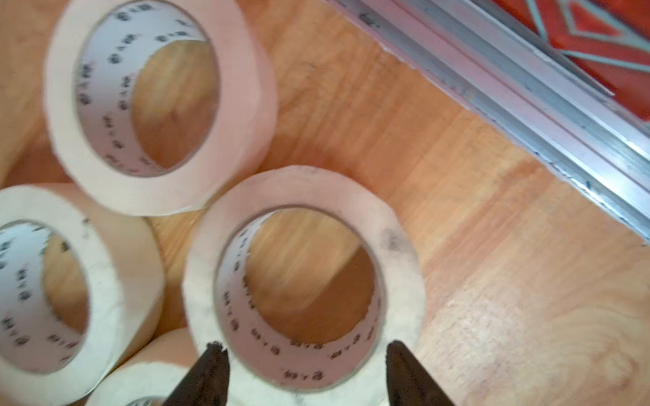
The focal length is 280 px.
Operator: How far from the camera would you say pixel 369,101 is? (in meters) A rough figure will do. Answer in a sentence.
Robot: The z-distance from the camera to pixel 369,101 is 0.16 m.
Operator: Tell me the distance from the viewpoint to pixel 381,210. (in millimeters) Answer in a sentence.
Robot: Measured from the camera, pixel 381,210 is 122 mm away.
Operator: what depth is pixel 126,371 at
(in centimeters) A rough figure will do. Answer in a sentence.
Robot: Pixel 126,371 sits 14 cm from the camera.
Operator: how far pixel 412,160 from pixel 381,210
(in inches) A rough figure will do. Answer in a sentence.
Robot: The vector from pixel 412,160 to pixel 381,210 has a length of 2 in.
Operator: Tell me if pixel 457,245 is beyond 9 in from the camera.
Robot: no
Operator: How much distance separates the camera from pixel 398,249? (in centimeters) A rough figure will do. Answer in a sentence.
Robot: Pixel 398,249 has a depth from the camera of 12 cm.
